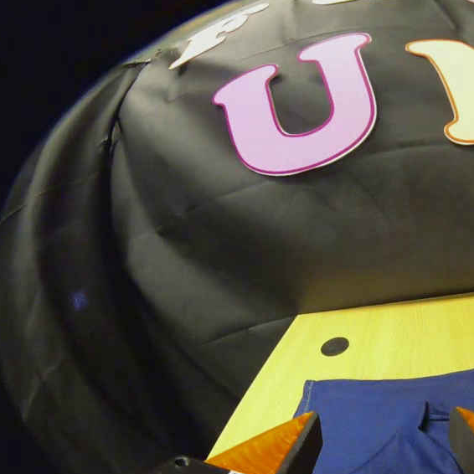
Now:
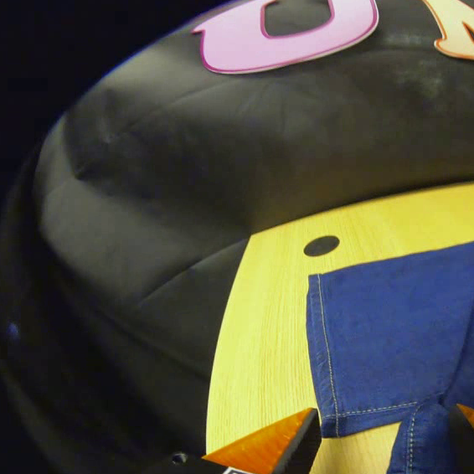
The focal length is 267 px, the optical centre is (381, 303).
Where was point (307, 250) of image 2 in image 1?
[323, 348]
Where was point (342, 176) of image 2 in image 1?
[366, 283]
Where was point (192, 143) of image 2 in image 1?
[242, 240]
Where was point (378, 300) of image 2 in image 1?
[341, 410]
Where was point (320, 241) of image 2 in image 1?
[335, 341]
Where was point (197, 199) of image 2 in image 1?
[250, 284]
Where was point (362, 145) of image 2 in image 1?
[381, 258]
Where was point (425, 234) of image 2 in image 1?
[414, 354]
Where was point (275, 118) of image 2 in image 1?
[305, 230]
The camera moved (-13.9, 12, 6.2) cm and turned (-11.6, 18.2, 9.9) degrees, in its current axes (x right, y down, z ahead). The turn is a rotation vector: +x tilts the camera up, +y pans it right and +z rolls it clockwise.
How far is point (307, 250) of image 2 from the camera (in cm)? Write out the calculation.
Same point in image 1: (323, 348)
Lens distortion: too large to triangulate
Estimated depth ≈ 38.9 cm
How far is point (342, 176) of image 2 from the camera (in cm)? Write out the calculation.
Same point in image 1: (366, 283)
Lens distortion: too large to triangulate
Estimated depth ≈ 40.4 cm
